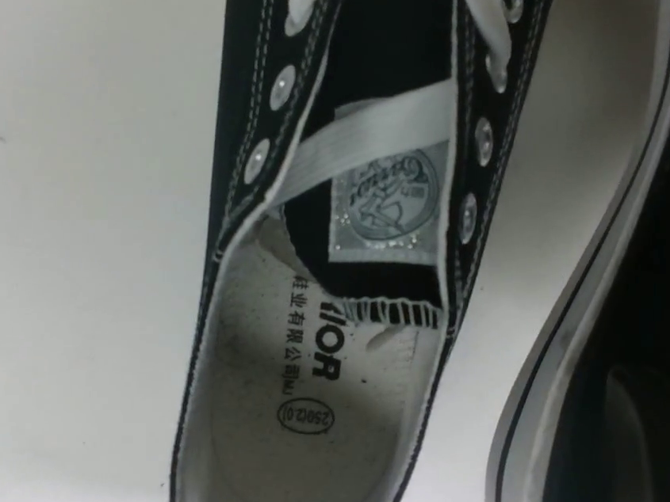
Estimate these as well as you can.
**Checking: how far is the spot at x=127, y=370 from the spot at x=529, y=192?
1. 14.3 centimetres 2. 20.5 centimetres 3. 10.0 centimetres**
1

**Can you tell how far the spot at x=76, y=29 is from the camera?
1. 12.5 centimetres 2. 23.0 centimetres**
2

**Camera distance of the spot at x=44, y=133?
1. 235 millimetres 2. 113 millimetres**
1

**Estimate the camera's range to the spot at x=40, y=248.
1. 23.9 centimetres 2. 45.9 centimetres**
1

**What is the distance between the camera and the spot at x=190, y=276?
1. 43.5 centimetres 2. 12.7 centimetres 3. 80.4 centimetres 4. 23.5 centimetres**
4

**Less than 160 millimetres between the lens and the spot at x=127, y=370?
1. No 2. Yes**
1

